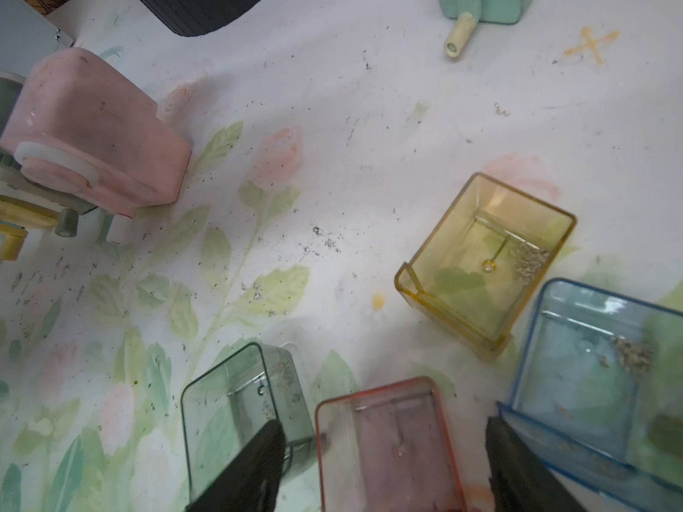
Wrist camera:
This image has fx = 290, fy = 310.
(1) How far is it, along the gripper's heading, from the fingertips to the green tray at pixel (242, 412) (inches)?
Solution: Measured along the approach axis, the fingertips are short of the green tray at pixel (242, 412) by 2 in.
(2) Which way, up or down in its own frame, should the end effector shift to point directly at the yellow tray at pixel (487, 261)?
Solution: For pointing at the yellow tray at pixel (487, 261), the required vertical shift in the gripper frame is up.
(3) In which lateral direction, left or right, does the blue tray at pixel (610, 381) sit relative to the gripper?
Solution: The blue tray at pixel (610, 381) is positioned to the gripper's right.
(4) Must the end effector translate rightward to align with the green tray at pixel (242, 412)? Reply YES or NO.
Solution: NO
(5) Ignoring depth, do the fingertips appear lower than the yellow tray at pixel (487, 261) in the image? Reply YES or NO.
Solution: YES.
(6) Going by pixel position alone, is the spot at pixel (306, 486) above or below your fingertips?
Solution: In the image, the spot at pixel (306, 486) is below the fingertips.
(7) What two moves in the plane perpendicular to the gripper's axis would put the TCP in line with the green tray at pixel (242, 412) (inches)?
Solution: The in-plane displacement from the gripper axis to the green tray at pixel (242, 412) amounts to 3 in left and 2 in down.
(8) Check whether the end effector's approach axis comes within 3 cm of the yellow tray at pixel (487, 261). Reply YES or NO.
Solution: NO
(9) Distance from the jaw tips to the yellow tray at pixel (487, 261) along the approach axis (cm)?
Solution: Along where the gripper points, the separation between its tips and the yellow tray at pixel (487, 261) is 6 cm.
